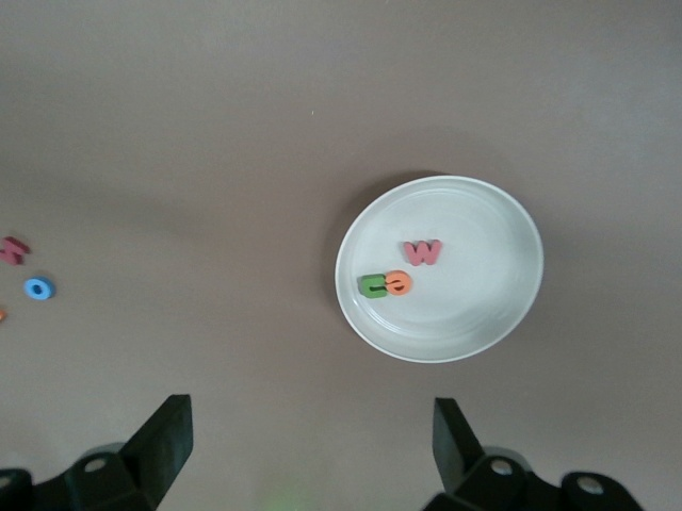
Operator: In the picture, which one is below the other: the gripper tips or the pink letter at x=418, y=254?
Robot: the gripper tips
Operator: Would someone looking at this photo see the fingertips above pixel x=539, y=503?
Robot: yes
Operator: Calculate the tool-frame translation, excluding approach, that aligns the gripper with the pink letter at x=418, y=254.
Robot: right: 8.6 cm, then up: 3.4 cm
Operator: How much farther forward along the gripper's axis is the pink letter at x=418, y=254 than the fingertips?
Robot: 24.6 cm
